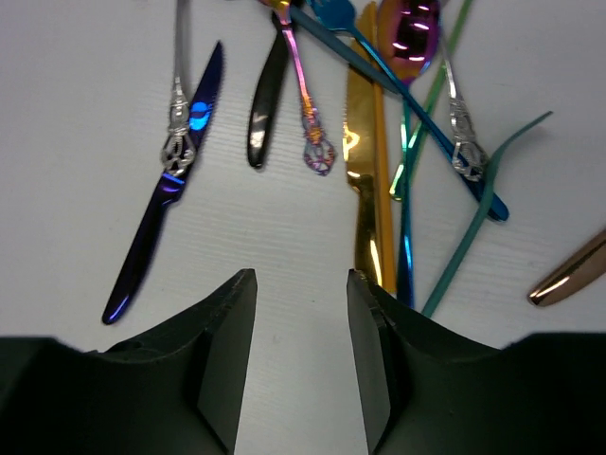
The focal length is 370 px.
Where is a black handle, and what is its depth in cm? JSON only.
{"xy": [139, 256], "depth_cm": 25.9}
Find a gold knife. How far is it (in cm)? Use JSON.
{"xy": [583, 267], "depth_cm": 20.7}
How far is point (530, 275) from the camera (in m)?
0.215
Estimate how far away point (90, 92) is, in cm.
27.9
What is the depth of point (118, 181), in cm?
27.0
